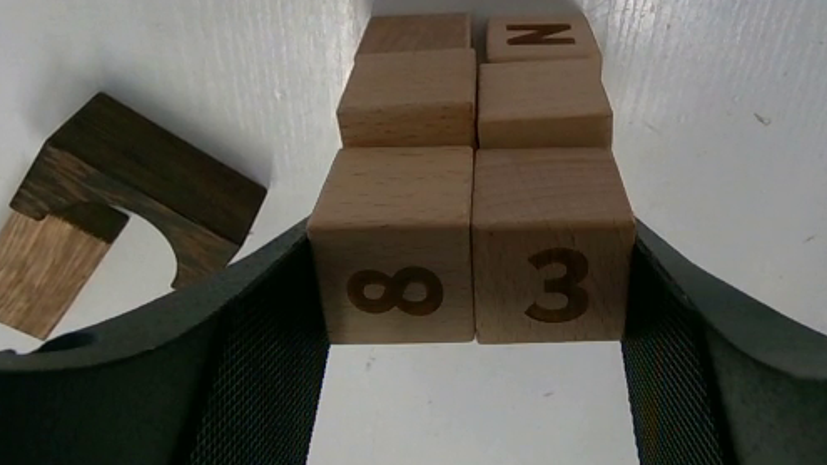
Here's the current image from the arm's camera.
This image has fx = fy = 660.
The along-axis distance from the fingertips to the pale tan block at column 400, row 32 works out to 2.1 inches.
Relative to the end effector, the brown block at column 552, row 216 falls on the right.
Relative to the jaws, the side-to-side position of the pale tan block at column 400, row 32 is 0.9 inches to the left.
The brown block at column 552, row 216 is at a depth of 4.7 inches.
